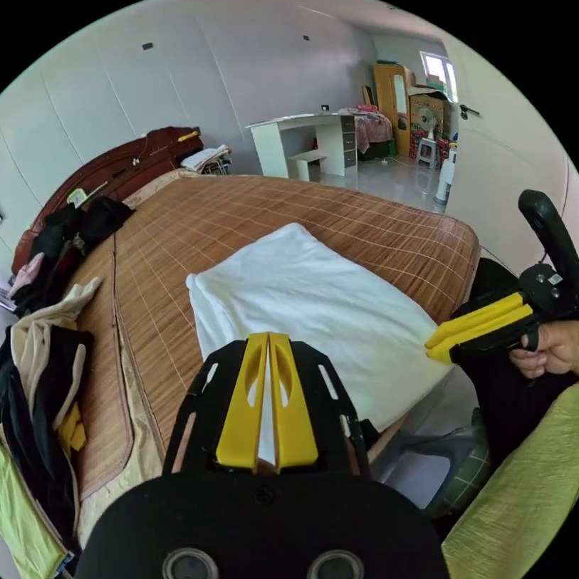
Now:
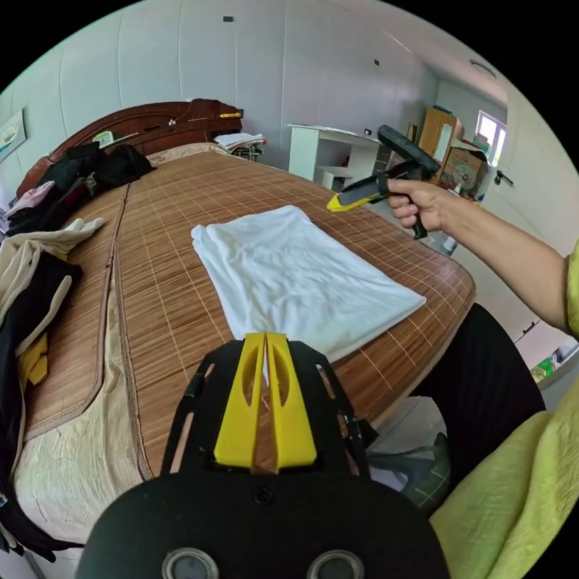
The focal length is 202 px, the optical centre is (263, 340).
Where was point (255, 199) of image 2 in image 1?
[232, 216]
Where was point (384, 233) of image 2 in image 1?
[368, 210]
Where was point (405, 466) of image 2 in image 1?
[448, 449]
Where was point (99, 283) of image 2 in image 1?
[110, 344]
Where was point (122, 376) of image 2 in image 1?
[149, 430]
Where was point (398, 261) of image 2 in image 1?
[389, 236]
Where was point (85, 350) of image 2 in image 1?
[113, 411]
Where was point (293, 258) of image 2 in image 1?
[279, 271]
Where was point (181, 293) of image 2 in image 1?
[183, 337]
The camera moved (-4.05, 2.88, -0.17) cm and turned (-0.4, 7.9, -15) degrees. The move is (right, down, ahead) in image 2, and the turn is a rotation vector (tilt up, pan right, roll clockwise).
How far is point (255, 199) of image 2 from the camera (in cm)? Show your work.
Same point in image 1: (232, 216)
Lens distortion: too large to triangulate
Depth ≈ 51.4 cm
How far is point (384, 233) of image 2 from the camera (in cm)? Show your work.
Same point in image 1: (368, 210)
Lens distortion: too large to triangulate
Depth ≈ 42.0 cm
